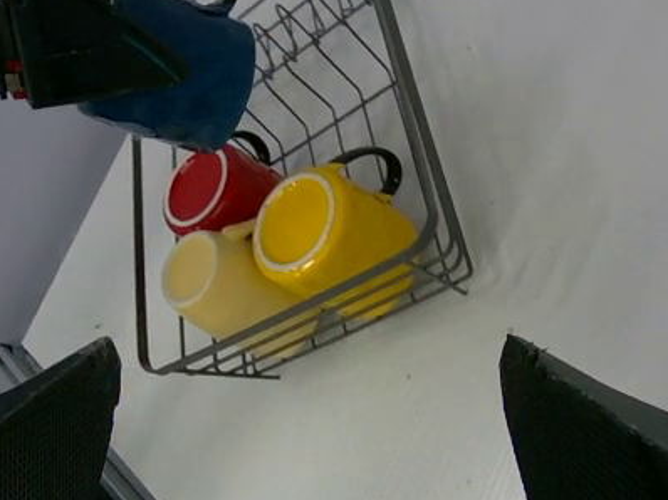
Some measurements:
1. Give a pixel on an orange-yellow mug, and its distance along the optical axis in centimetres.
(328,237), 41 centimeters
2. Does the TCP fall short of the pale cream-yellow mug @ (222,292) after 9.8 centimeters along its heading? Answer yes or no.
yes
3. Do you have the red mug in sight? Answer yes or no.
yes
